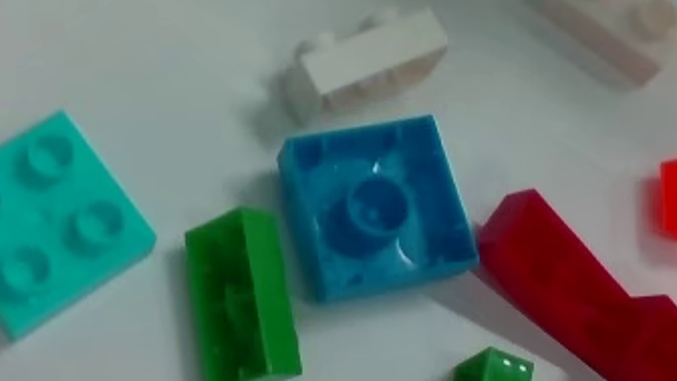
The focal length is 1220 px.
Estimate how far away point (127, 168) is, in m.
0.240
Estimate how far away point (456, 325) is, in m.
0.243
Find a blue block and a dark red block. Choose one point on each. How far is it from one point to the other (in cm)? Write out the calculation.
Blue block: pixel (373, 200), depth ≈ 24.0 cm
Dark red block: pixel (641, 345), depth ≈ 24.0 cm
Gap across the image ≈ 5.9 cm
Depth gap = 24.0 − 24.0 = 0.0 cm
Straight-line distance = √(gap across the image² + depth gap²) = √(5.9² + 0.0²) = 5.9 cm
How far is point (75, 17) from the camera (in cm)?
24.9
